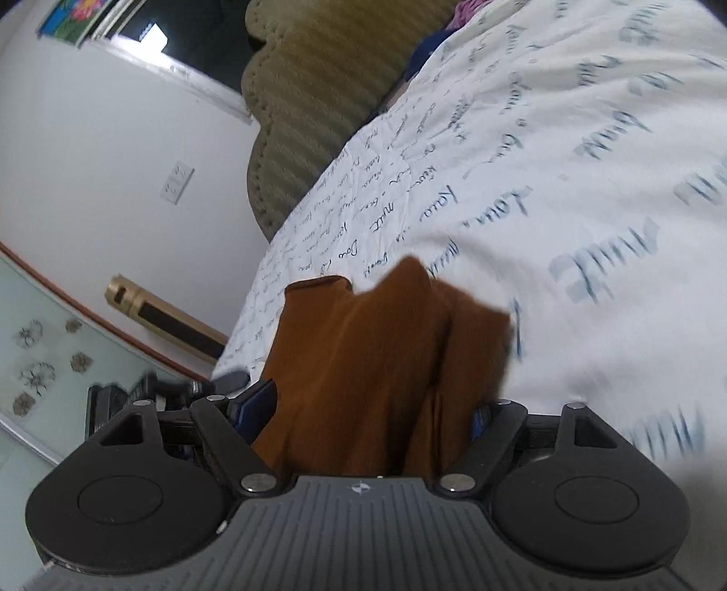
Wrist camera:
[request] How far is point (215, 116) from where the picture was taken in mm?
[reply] 1158 millimetres
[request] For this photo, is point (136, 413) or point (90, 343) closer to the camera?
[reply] point (136, 413)
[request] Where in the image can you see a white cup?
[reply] no white cup in this image
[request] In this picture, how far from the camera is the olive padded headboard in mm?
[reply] 1153 millimetres
